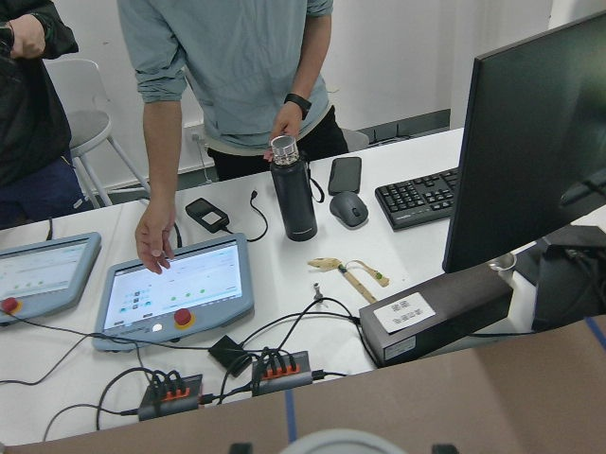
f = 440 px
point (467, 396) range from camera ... 520 millimeters
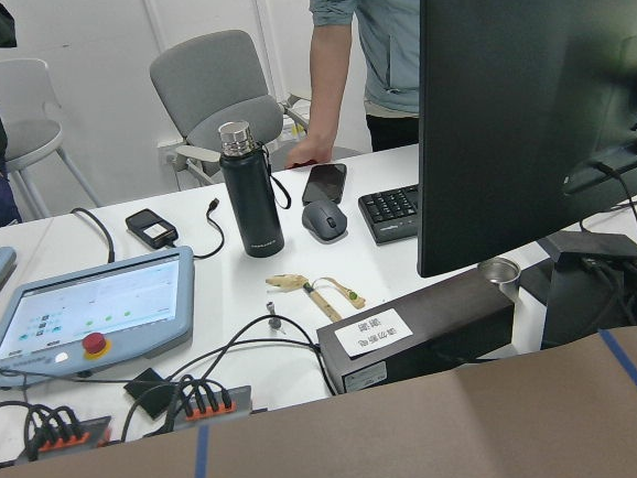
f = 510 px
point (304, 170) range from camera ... 1097 millimeters
